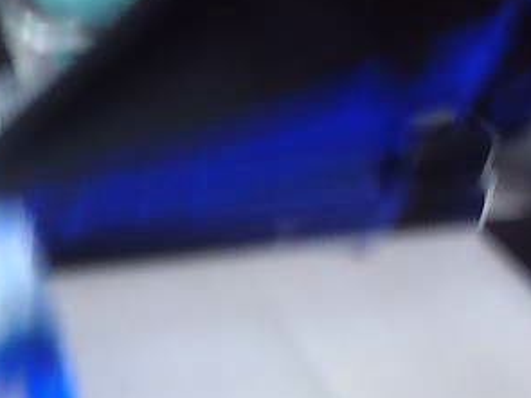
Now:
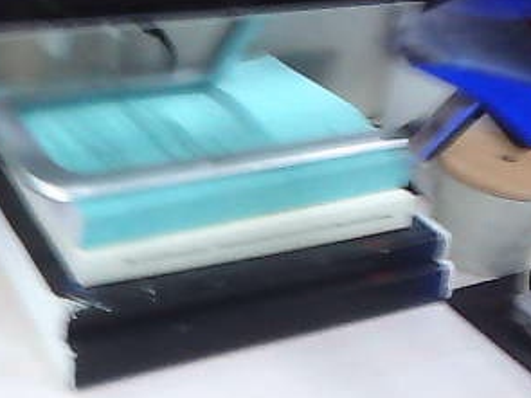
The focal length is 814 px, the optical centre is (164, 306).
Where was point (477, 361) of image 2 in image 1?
[507, 297]
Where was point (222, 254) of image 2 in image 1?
hidden
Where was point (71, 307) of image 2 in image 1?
hidden
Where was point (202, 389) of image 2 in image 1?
[183, 290]
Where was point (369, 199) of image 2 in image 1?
hidden
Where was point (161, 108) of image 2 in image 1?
out of view
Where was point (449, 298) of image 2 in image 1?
[485, 224]
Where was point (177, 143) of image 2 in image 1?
out of view
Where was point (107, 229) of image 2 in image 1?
hidden
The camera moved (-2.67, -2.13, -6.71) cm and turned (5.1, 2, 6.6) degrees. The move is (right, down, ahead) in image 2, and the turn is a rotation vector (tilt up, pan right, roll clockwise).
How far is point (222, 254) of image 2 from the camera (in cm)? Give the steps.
Same point in image 1: hidden, so can't triangulate
Estimated depth: about 52.6 cm
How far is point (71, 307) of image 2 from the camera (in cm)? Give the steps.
Same point in image 1: hidden, so can't triangulate
Estimated depth: about 47.7 cm
